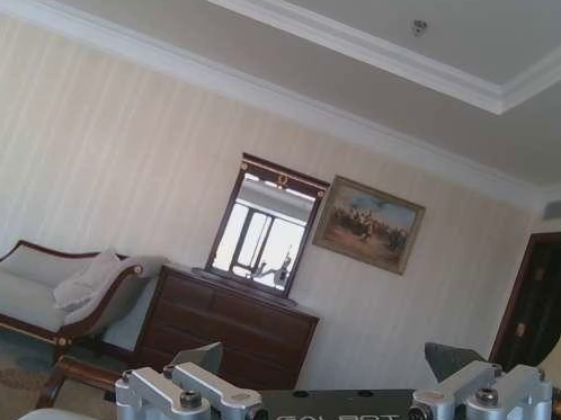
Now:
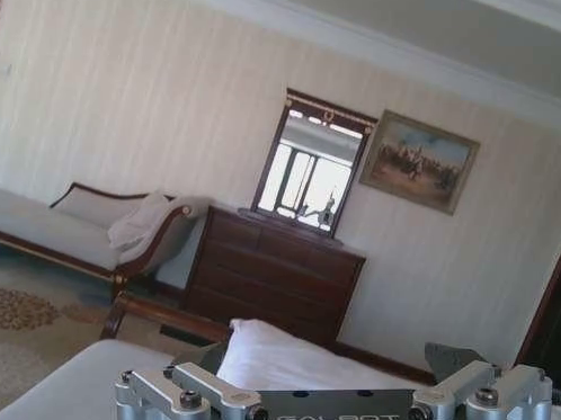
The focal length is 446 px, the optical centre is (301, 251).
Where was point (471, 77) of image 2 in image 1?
[415, 147]
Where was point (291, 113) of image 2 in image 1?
[246, 176]
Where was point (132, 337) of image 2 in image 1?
[71, 405]
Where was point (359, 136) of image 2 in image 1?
[313, 199]
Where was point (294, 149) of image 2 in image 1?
[251, 209]
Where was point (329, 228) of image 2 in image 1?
[283, 288]
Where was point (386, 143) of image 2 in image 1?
[338, 206]
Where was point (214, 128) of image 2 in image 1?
[170, 189]
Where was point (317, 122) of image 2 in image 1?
[272, 185]
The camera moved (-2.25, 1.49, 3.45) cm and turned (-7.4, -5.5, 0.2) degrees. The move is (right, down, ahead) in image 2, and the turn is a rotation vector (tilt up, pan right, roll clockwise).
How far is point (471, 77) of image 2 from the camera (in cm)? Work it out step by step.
Match in image 1: (415, 147)
Lens distortion: small
Without the rotation = (415, 147) rotated by (7.4, 5.5, -0.2) degrees = (467, 79)
Parallax in x = 467 − 471 = -4 px, too small to triangulate
Depth ≈ 345.7 cm
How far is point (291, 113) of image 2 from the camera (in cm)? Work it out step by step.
Match in image 1: (246, 176)
Lens distortion: small
Without the rotation = (246, 176) rotated by (7.4, 5.5, -0.2) degrees = (288, 116)
Parallax in x = 288 − 291 = -3 px, too small to triangulate
Depth ≈ 346.5 cm
